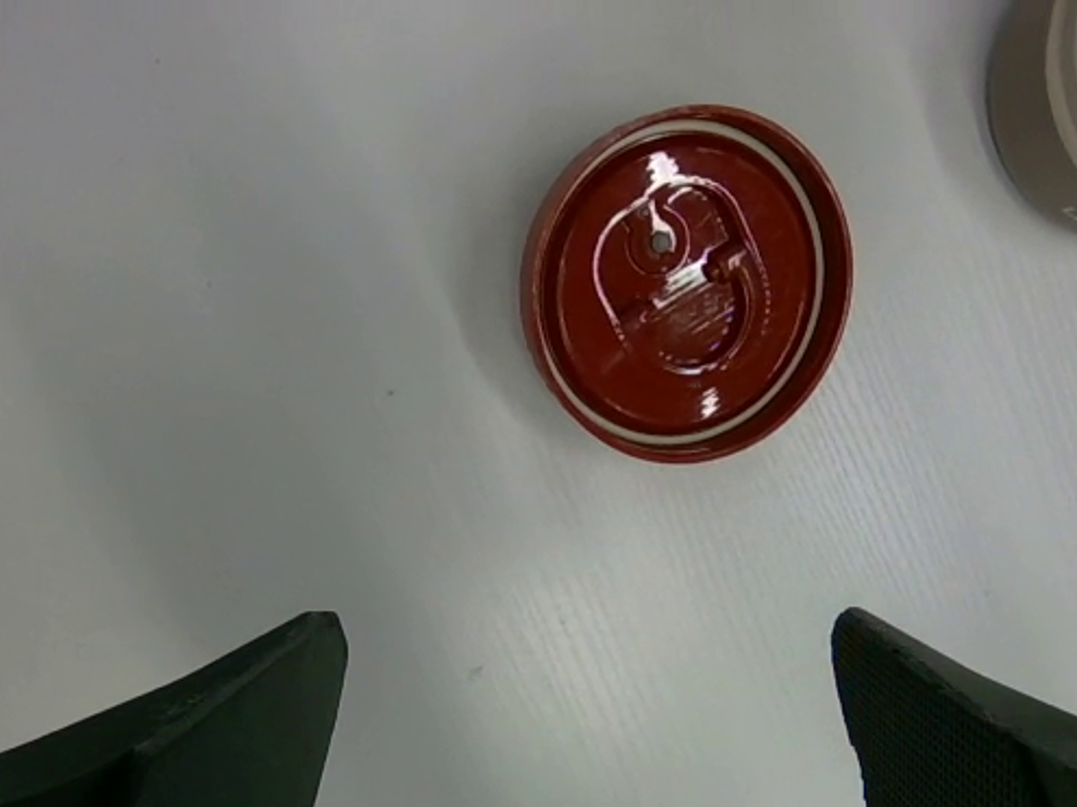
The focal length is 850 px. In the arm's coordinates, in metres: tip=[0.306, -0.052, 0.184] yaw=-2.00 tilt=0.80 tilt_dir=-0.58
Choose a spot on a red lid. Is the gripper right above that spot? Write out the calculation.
Red lid: at (686, 288)
Going straight down, the gripper lands at: (519, 538)
Error right in the image ≈ 0.058 m
Error up in the image ≈ 0.088 m
Image right, in the arm's axes = (cos(yaw), sin(yaw)) = (cos(-2.00), sin(-2.00)) = (-0.416, -0.909)
Image up, in the arm's axes = (-sin(yaw), cos(yaw)) = (0.909, -0.416)
Move = error right × image right + error up × image up = 0.058 × (-0.416, -0.909) + 0.088 × (0.909, -0.416) = (0.056, -0.089) m
Target = tip + move = (0.306, -0.052) + (0.056, -0.089) = (0.362, -0.141) m
Distance to move = √(0.056² + (-0.089)²) = 0.105 m
Lined up (within 0.02 m)? 0.105 ≥ 0.02, so no
